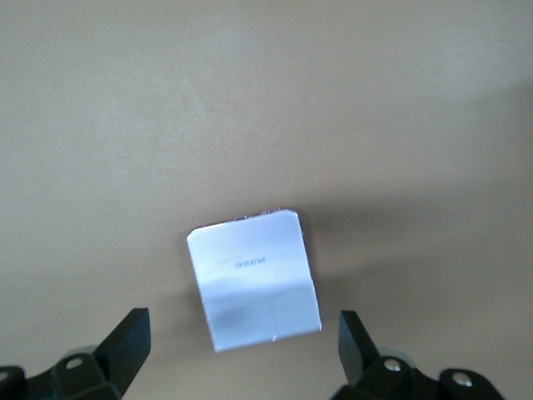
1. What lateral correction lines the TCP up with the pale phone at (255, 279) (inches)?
0.1 inches to the right, approximately.
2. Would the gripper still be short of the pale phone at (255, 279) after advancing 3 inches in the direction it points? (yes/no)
no
